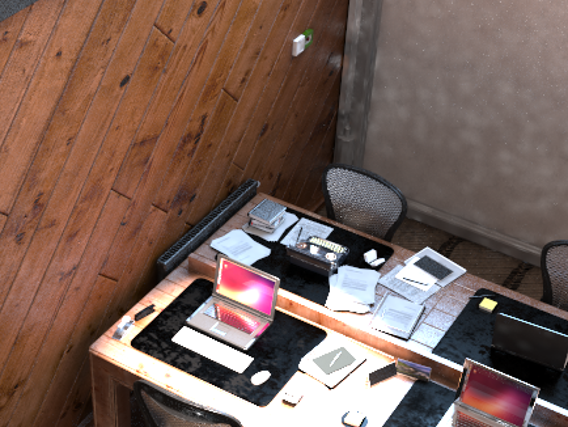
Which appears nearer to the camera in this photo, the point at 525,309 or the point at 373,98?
the point at 525,309

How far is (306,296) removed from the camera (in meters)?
6.46

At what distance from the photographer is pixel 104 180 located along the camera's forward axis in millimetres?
5819

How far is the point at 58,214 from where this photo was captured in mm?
5559

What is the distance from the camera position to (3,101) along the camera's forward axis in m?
4.91

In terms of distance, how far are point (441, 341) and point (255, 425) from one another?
119cm

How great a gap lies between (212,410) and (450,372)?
54.1 inches

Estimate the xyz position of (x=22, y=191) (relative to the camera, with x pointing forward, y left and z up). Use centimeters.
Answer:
(525, 119, 10)

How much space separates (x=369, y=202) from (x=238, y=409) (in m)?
1.78

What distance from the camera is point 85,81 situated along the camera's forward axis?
539cm

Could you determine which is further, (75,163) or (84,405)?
(84,405)

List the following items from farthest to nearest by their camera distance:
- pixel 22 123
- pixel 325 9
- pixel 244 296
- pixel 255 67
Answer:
pixel 325 9, pixel 255 67, pixel 244 296, pixel 22 123

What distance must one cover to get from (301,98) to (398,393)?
2417 mm

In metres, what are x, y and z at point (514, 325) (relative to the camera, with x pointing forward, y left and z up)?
(6.00, -1.19, -0.58)

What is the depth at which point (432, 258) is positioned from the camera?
6.77 m

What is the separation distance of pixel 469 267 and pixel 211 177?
2.10 m

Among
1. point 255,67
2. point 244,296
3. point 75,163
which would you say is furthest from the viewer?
point 255,67

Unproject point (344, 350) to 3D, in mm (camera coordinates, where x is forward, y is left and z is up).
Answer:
(6097, -320, -721)

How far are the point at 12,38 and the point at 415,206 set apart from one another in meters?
4.11

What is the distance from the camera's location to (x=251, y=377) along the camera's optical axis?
5887 millimetres

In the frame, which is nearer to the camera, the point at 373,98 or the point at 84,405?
the point at 84,405

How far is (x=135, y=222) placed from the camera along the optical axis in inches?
246

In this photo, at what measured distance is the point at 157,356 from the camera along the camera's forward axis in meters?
5.99
